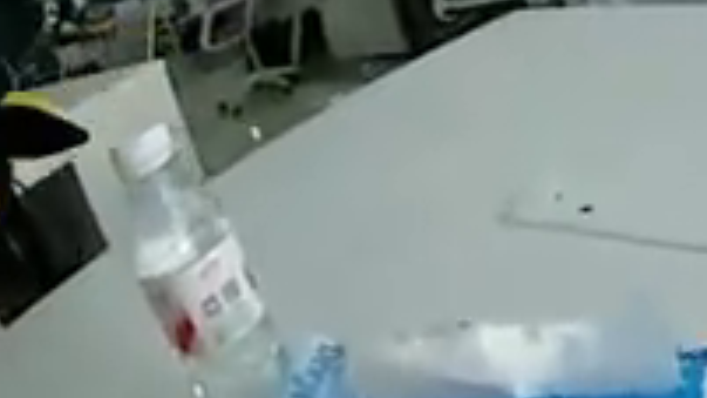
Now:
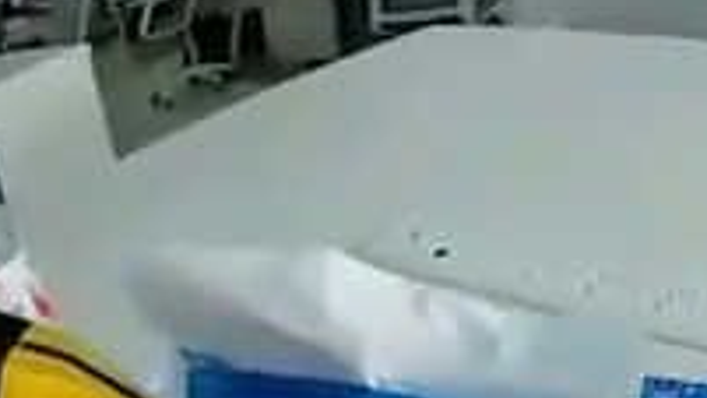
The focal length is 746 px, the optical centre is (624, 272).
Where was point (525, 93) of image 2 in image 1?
[622, 67]
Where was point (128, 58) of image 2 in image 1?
[189, 70]
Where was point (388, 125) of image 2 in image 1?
[501, 106]
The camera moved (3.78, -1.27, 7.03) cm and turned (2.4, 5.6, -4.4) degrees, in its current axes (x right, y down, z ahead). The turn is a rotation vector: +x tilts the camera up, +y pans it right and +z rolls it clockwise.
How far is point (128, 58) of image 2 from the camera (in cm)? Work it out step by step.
Match in image 1: (189, 70)
Lens distortion: too large to triangulate
Depth ≈ 370.9 cm
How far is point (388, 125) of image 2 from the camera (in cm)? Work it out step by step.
Match in image 1: (501, 106)
Lens distortion: too large to triangulate
Depth ≈ 70.5 cm
